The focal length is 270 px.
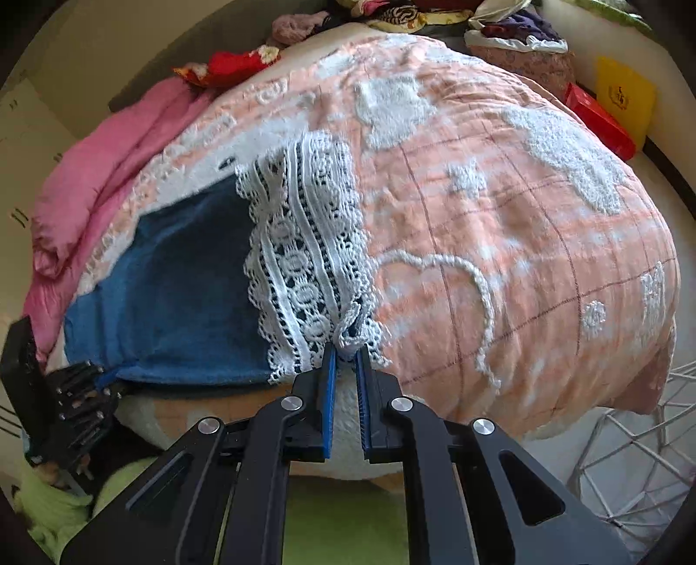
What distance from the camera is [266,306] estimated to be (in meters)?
0.140

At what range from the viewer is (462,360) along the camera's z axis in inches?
4.82

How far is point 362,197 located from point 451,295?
0.094 metres

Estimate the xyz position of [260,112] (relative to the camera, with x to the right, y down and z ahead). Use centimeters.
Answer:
(-15.0, -30.7, 38.4)

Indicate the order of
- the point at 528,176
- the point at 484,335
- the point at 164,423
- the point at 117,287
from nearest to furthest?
the point at 484,335
the point at 528,176
the point at 164,423
the point at 117,287

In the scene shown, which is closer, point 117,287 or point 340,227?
point 340,227

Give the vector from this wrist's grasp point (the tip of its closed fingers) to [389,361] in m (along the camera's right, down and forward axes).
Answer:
(0.022, 0.003, 0.006)

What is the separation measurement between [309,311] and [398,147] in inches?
6.03

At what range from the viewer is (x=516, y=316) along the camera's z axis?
0.117 meters

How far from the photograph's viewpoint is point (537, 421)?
0.326ft

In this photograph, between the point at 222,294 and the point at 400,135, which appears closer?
the point at 222,294

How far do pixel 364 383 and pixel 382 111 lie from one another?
258 mm

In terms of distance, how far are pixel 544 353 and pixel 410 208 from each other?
4.65 inches

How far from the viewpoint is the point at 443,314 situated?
13.2cm

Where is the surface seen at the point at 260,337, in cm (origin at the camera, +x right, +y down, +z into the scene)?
(-5.0, 3.0, 15.0)

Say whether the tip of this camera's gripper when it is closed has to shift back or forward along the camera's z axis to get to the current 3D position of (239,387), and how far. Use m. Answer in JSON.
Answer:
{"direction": "forward", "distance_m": 0.030}

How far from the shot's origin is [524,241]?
0.128 m

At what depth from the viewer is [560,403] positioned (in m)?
0.094

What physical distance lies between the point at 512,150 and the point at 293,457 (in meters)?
0.230

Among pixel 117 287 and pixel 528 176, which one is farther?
pixel 117 287

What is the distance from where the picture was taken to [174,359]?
0.560ft

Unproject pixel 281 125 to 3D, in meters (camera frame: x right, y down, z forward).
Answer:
(-0.087, -0.219, 0.310)

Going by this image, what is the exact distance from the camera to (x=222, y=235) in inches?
7.11

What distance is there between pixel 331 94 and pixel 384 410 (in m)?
0.379

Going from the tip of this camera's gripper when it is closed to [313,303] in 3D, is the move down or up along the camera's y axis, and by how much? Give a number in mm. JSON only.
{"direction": "up", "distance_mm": 27}

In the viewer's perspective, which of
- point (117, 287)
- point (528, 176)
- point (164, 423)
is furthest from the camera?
point (117, 287)

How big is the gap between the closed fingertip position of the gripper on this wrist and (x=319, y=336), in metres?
0.018
